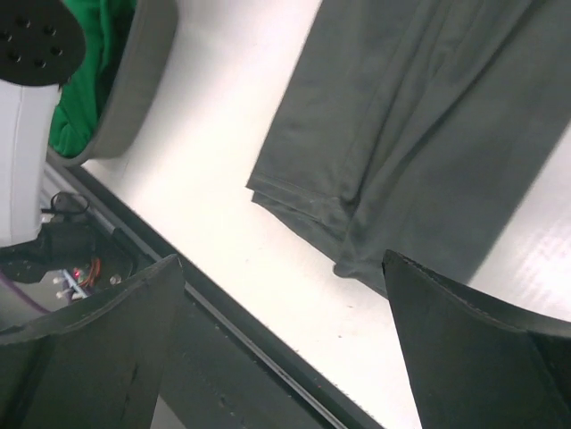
Query: Which of pixel [285, 155] or pixel [198, 329] is the shorter distance from the camera?
Result: pixel [285, 155]
Query: Depth reading at pixel [288, 234] in inches? Round it. Digits only.
Result: 13
Query: Pixel [506, 414] vs pixel [431, 297]: is the first one nearer the camera? True or false?
Result: true
Query: What's the front-to-back distance from pixel [564, 63] to pixel [222, 229], relative to the camera in inches? Round it. Digits only.
Result: 5
Query: how far is pixel [288, 234] from pixel [285, 155] in real life
(Unit: inches) Round it. Digits only.
Result: 3
